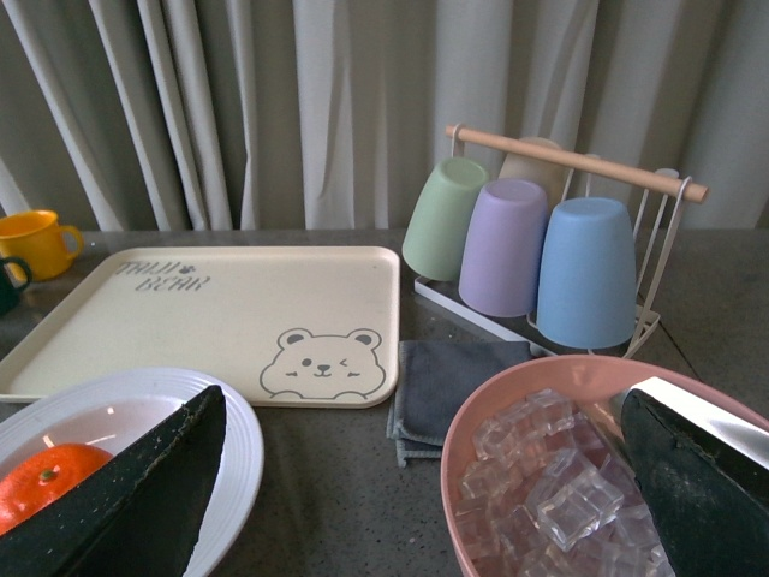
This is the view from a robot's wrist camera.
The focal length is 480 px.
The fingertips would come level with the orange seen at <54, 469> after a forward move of 12.3 centimeters.
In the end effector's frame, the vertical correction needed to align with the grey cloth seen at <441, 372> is 20.2 centimeters down.
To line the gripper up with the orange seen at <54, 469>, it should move 21.3 centimeters left and 17.1 centimeters down.
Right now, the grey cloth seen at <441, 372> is 33.0 centimeters from the gripper tips.
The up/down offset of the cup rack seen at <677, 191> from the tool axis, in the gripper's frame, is 4.3 centimeters down.
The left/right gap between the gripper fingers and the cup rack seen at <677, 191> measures 21.3 centimeters right.
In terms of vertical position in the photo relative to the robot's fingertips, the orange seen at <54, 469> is further down.
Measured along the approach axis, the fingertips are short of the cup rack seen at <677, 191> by 27.6 centimeters.
